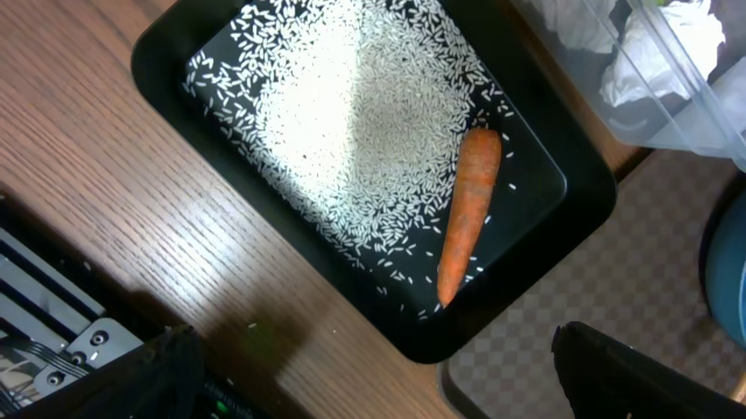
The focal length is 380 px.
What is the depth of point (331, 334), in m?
0.292
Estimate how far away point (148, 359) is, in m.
0.075
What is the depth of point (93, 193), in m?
0.249
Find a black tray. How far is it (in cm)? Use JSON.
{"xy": [589, 192], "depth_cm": 27.3}
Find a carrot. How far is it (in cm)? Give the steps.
Position in the image: (466, 215)
Endpoints: (454, 296), (484, 128)
Apparent size = sqrt((484 - 454)^2 + (296 - 128)^2) = 171 px
Real size: about 12.3 cm
Depth = focal length * real size / apparent size = 380 * 12.3 / 171 = 27.3 cm
